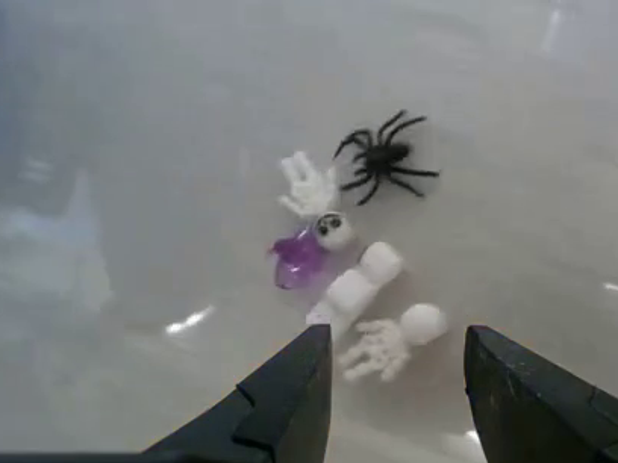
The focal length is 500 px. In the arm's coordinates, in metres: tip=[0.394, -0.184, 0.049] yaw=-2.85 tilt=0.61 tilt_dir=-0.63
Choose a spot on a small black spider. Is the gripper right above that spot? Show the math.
Small black spider: pixel (382, 153)
Where the gripper would land: (457, 345)
Gap right in the image: about -0.023 m
Gap up in the image: about 0.061 m
Image right, in the arm's axes = (cos(yaw), sin(yaw)) = (cos(-2.85), sin(-2.85)) = (-0.958, -0.287)
Image up, in the arm's axes = (-sin(yaw), cos(yaw)) = (0.287, -0.958)
Move = gap right * image right + gap up * image up = -0.023 * (-0.958, -0.287) + 0.061 * (0.287, -0.958) = (0.040, -0.052) m
Target = tip + move = (0.394, -0.184) + (0.040, -0.052) = (0.434, -0.236) m
Distance to move = sqrt(0.040^2 + (-0.052)^2) = 0.066 m
Lined up (within 0.02 m)? 0.066 >= 0.02, so no
